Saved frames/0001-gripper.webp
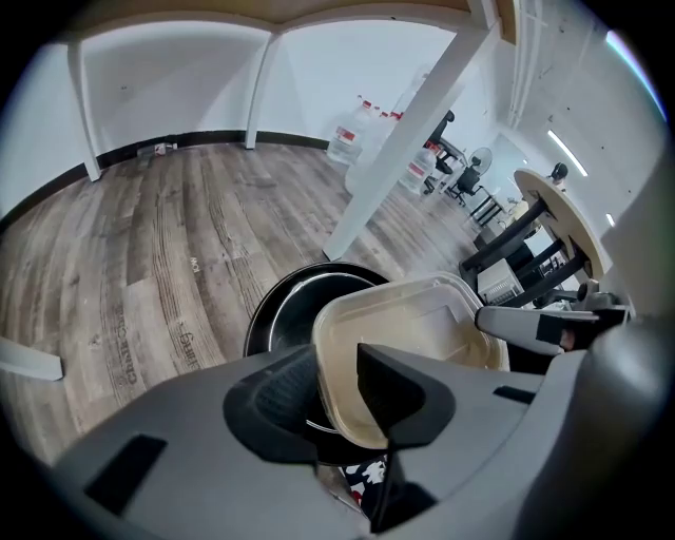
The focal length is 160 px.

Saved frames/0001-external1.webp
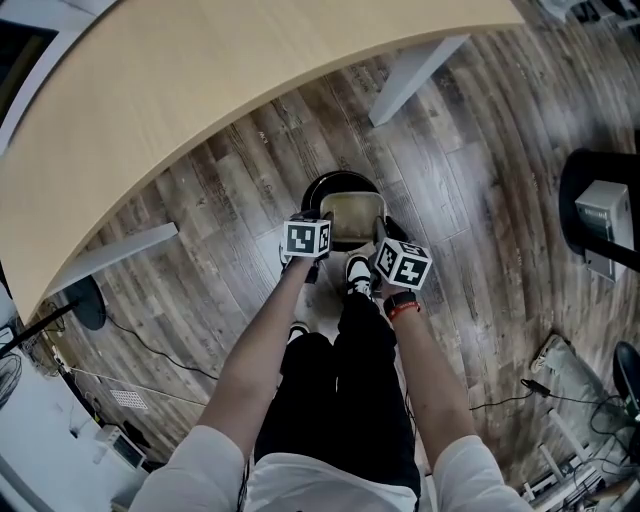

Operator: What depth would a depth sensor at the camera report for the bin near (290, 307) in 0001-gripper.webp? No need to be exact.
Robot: Around 18 centimetres.
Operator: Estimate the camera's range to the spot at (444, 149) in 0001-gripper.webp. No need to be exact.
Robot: Around 188 centimetres.
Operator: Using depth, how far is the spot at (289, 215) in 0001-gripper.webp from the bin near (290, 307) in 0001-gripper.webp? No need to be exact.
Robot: Around 52 centimetres.
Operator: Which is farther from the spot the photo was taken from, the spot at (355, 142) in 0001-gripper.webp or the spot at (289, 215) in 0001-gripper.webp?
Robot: The spot at (355, 142) in 0001-gripper.webp.
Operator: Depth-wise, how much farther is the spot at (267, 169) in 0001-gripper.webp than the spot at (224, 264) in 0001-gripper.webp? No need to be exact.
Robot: Around 35 centimetres.
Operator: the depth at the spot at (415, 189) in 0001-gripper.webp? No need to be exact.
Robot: Around 168 centimetres.
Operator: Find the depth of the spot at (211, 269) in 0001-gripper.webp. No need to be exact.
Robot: Around 38 centimetres.
